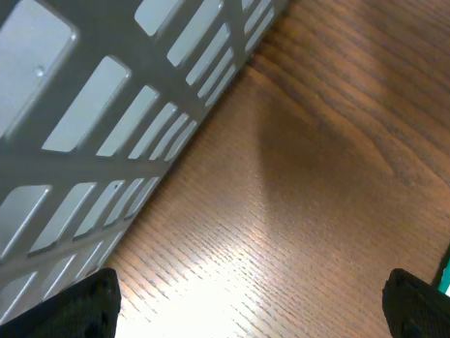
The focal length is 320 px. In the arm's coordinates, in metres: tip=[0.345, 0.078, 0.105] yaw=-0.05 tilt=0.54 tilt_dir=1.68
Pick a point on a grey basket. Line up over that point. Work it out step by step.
Grey basket: pixel (38, 224)
Where the gripper would land: (264, 239)
Error right in the image ~ -0.076 m
Error up in the image ~ 0.016 m
Image right, in the arm's axes = (cos(yaw), sin(yaw)) = (cos(-0.05), sin(-0.05)) = (0.999, -0.050)
Image up, in the arm's axes = (-sin(yaw), cos(yaw)) = (0.050, 0.999)
Move = error right * image right + error up * image up = -0.076 * (0.999, -0.050) + 0.016 * (0.050, 0.999) = (-0.075, 0.020) m
Target = tip + move = (0.345, 0.078) + (-0.075, 0.020) = (0.270, 0.098) m
Distance to move = sqrt((-0.075)**2 + 0.020**2) = 0.078 m
Already lined up (within 0.02 m)? 0.078 >= 0.02, so no
